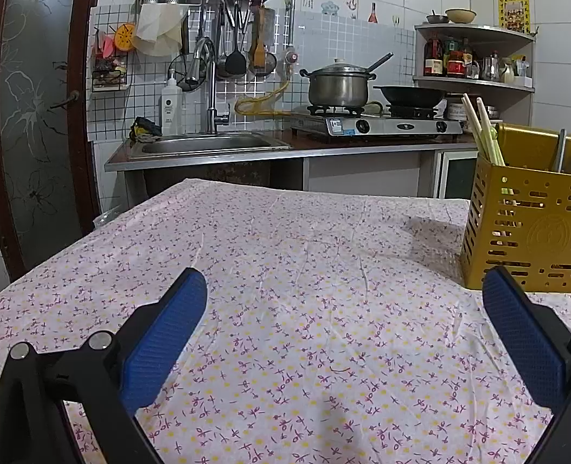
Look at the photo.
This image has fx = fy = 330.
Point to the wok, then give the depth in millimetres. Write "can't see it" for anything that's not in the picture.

(408, 95), 1324 mm

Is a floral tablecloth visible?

yes

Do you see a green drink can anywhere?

no

